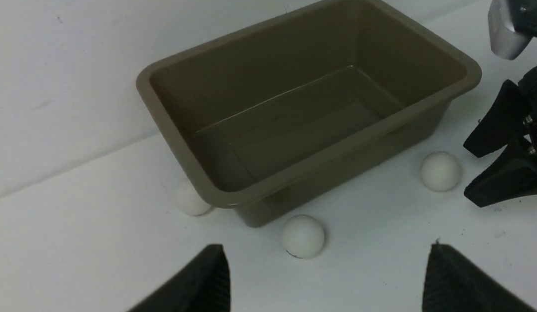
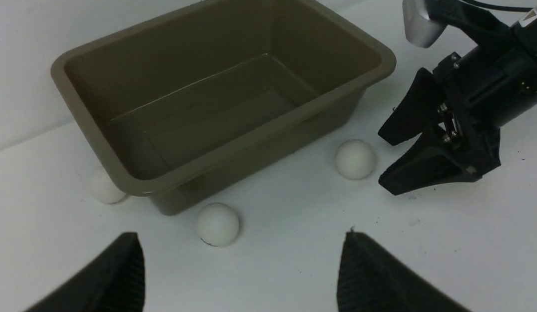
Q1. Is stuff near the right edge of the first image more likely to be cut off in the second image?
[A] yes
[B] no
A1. B

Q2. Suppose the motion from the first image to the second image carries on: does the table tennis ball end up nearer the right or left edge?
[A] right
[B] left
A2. B

